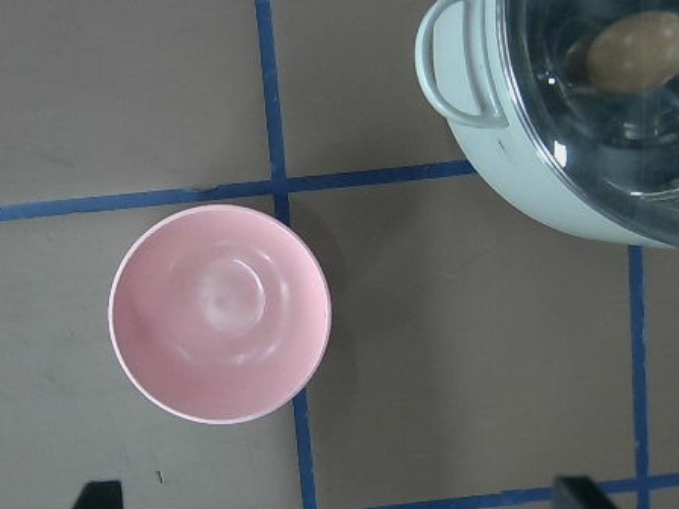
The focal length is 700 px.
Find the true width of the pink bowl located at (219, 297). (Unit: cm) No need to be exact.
13 cm
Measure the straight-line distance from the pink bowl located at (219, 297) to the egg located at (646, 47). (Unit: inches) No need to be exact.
12 in
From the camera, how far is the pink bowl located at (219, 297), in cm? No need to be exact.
47 cm
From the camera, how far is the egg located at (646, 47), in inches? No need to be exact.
15 in
